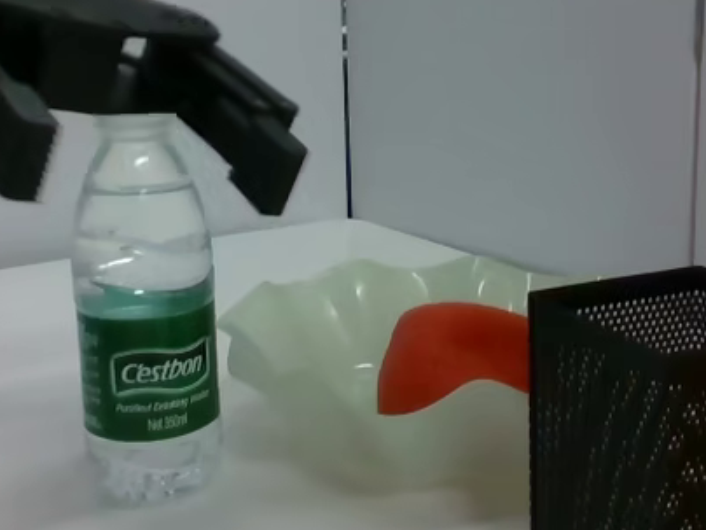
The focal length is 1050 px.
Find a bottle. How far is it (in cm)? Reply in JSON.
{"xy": [145, 315], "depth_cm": 43.3}
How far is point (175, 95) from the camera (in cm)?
36.7
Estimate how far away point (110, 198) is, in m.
0.436
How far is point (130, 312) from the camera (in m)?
0.433
